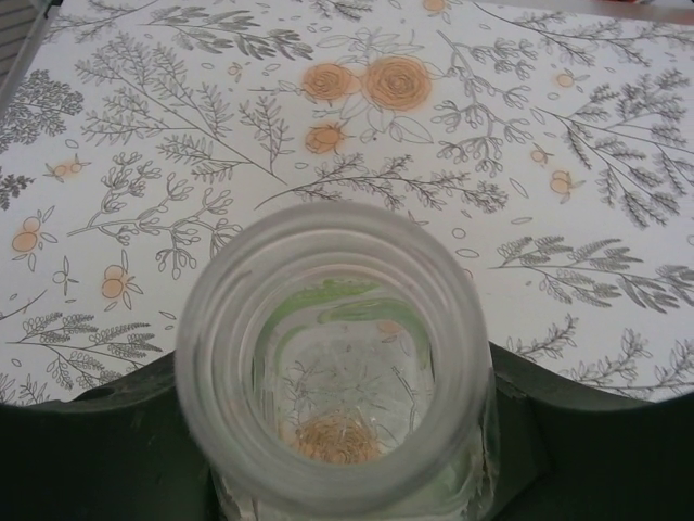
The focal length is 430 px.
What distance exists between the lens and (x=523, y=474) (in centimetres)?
6.8

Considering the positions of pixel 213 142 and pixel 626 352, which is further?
pixel 213 142

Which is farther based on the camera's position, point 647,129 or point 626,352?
point 647,129

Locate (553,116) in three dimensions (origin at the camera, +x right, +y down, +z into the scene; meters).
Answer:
(0.119, -0.081, 0.237)

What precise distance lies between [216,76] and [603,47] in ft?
0.765

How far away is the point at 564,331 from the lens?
199mm

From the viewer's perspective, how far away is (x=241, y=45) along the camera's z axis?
0.262 meters

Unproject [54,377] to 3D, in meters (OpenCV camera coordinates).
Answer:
(-0.138, 0.055, 0.201)

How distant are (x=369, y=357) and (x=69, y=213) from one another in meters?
0.178

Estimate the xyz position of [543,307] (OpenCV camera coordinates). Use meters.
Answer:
(0.096, 0.022, 0.203)

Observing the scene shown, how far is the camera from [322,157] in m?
0.234

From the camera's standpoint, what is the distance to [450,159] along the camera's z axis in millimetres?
231

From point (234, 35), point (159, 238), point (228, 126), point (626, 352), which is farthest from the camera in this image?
point (234, 35)

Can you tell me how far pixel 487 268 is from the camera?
210mm

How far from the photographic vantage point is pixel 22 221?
0.749 ft

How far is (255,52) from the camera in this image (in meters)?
0.260

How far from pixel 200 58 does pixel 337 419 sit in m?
0.225

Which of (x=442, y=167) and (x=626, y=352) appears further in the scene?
(x=442, y=167)

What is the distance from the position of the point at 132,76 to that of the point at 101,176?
70 millimetres

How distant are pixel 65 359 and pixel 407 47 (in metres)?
0.254

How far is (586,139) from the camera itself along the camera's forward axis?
0.232 meters

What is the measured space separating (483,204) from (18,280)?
244mm

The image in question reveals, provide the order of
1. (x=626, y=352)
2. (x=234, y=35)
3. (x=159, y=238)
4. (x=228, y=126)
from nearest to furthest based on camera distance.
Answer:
(x=626, y=352)
(x=159, y=238)
(x=228, y=126)
(x=234, y=35)
